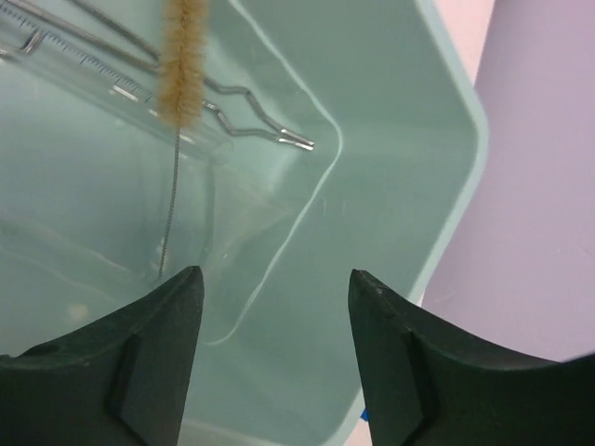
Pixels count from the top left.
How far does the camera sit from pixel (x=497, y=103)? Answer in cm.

Roughly 50 centimeters

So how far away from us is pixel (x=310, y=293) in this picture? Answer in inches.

Roughly 10 inches

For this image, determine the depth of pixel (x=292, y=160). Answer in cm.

Roughly 33 centimeters

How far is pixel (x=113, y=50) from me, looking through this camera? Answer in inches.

Roughly 9 inches

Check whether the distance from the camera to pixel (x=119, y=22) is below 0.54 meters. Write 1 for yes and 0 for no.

1

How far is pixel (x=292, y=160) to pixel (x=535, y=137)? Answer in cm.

Roughly 31 centimeters

